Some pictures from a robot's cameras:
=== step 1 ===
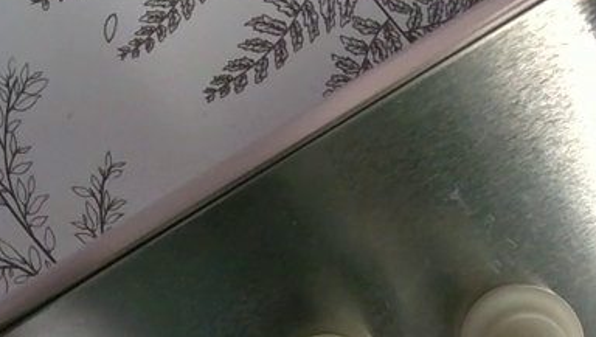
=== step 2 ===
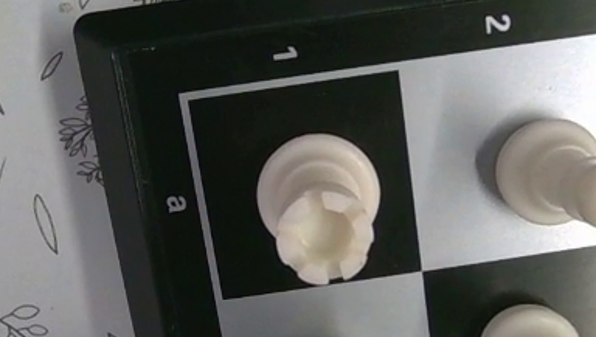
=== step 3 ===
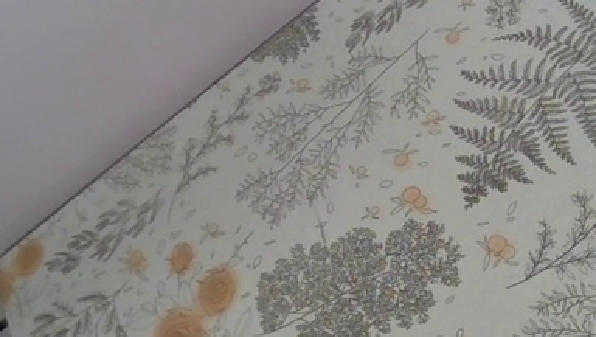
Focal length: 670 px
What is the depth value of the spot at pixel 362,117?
Around 44.0 cm.

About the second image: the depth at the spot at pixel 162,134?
Around 10.1 cm.

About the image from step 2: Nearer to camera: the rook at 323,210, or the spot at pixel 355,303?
the rook at 323,210

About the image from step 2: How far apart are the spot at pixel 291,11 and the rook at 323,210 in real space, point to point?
3.5 cm or so.

